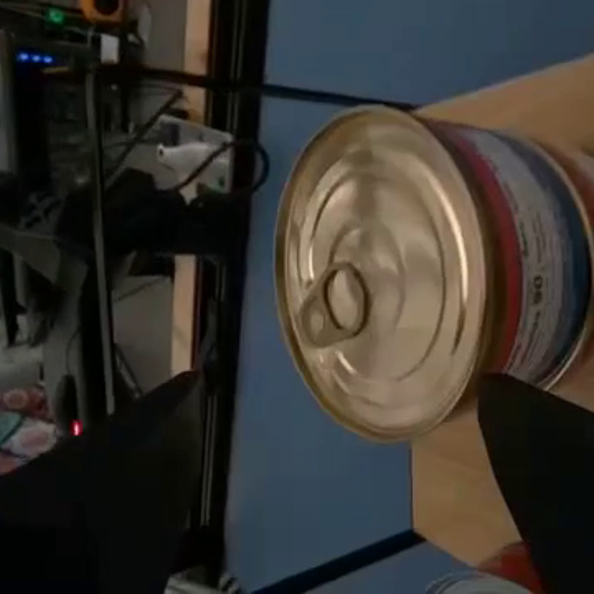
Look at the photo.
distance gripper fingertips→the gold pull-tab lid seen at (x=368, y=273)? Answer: 0.047 m
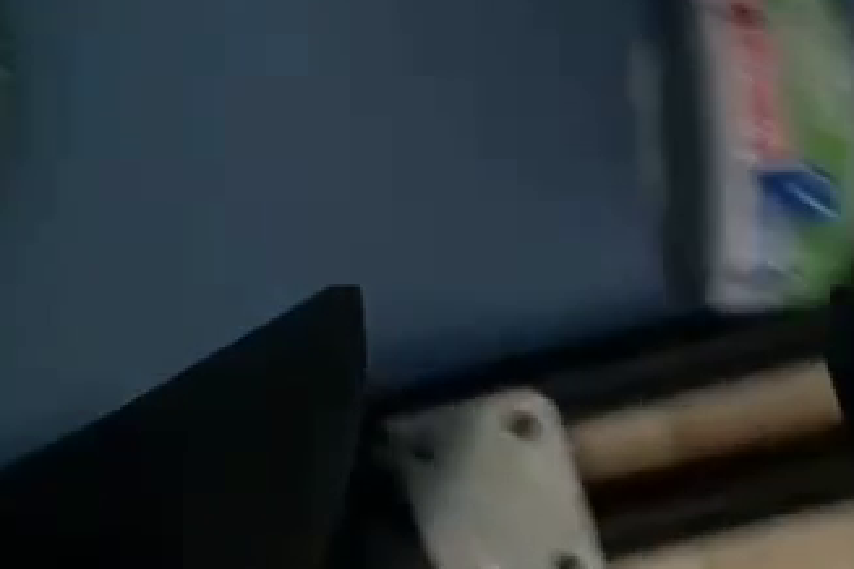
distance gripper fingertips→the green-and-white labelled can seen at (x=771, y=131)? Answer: 0.079 m
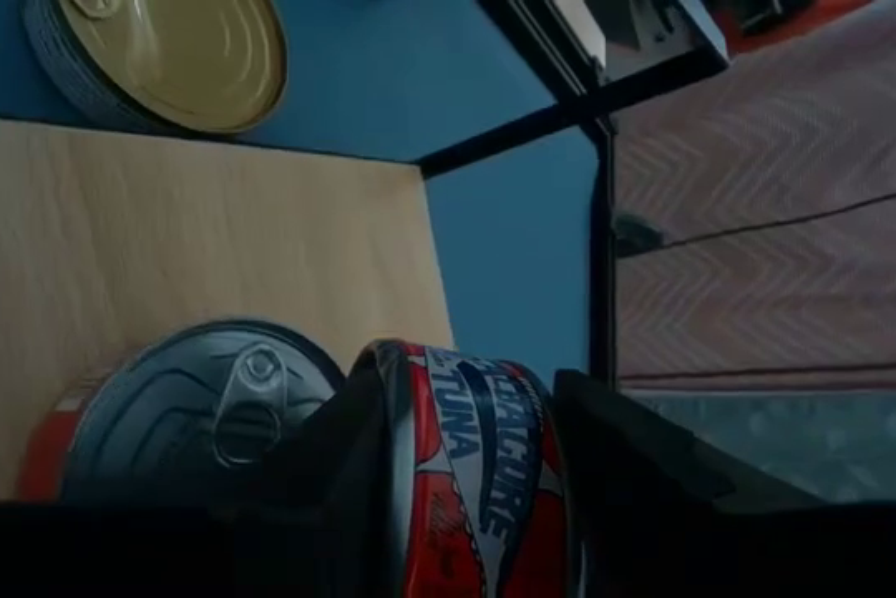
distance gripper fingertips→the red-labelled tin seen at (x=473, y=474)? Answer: 0.026 m
